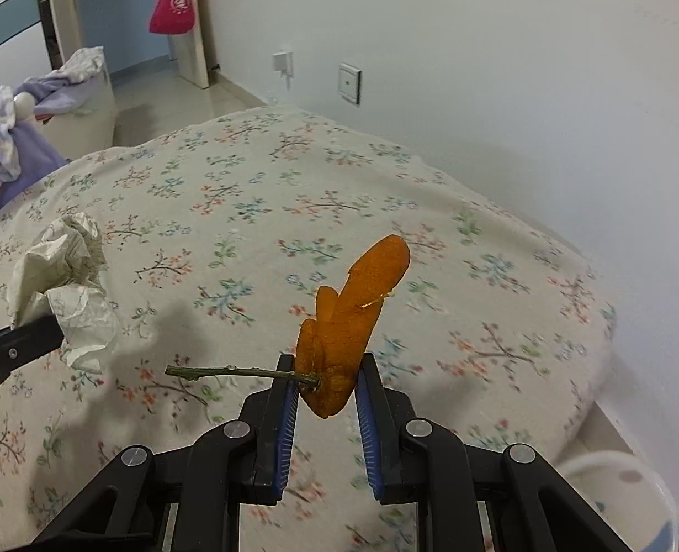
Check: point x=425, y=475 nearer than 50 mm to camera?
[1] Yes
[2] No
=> [2] No
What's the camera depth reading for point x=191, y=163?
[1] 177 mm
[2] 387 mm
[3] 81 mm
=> [2] 387 mm
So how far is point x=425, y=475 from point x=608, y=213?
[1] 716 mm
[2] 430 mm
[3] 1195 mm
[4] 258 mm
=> [2] 430 mm
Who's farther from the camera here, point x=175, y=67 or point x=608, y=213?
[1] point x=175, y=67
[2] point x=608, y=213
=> [1] point x=175, y=67
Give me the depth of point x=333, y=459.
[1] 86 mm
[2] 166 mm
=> [2] 166 mm
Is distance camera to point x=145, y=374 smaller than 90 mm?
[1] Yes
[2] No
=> [2] No
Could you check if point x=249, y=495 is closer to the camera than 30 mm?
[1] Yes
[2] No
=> [2] No
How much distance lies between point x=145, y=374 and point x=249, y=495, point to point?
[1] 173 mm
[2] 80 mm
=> [1] 173 mm
